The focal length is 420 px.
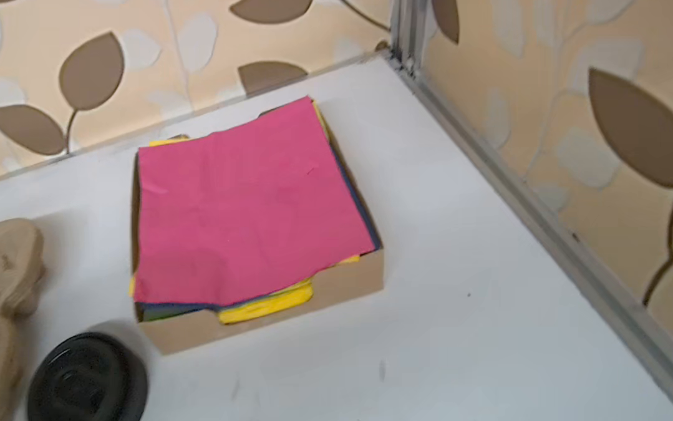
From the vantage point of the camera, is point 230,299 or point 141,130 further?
point 141,130

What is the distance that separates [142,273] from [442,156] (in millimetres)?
324

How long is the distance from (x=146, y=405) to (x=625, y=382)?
34.9 cm

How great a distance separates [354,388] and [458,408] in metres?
0.07

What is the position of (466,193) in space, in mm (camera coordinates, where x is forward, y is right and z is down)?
(443, 120, -15)

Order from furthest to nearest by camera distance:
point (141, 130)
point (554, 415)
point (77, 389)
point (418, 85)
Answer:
point (418, 85) → point (141, 130) → point (554, 415) → point (77, 389)

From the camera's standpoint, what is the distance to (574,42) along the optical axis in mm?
411

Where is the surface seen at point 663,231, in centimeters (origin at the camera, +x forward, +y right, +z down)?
(38.8, 24.9, 1.6)

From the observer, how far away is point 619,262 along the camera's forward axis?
17.04 inches

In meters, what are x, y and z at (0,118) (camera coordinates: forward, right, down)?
(0.487, -0.451, -0.117)

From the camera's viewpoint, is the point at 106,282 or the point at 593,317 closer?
the point at 593,317

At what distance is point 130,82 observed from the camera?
1.735 ft

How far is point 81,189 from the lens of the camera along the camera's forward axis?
0.48 meters

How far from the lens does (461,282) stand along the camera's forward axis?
383 mm

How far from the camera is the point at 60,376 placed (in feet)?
0.95

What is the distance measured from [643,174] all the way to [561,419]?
0.20 m

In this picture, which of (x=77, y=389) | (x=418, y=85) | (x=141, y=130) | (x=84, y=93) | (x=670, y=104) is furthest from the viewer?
(x=418, y=85)

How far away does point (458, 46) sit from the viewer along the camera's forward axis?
56.5 centimetres

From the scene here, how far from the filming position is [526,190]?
0.51 meters

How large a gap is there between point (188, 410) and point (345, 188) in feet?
0.71

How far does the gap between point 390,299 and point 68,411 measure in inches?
10.57

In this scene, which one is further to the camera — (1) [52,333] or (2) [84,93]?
(2) [84,93]

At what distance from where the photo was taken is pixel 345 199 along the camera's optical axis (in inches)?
14.39
